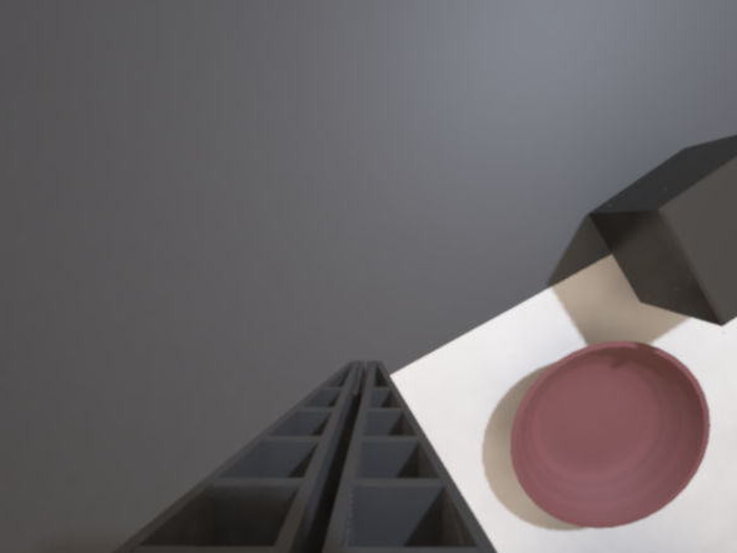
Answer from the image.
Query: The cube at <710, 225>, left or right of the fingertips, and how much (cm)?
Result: 12.7cm to the right
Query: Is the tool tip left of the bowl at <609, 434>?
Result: yes
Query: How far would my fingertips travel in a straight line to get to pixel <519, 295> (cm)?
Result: ~11.3cm
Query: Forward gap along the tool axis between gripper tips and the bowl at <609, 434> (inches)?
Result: ~3.2in
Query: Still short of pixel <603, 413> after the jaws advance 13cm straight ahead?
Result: no
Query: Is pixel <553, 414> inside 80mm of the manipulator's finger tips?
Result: no
